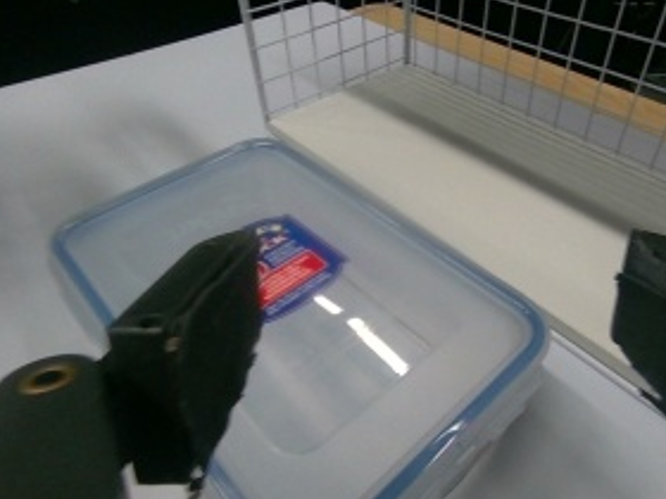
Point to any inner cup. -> I don't see any inner cup in this image.
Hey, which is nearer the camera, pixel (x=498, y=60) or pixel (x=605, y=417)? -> Should be pixel (x=605, y=417).
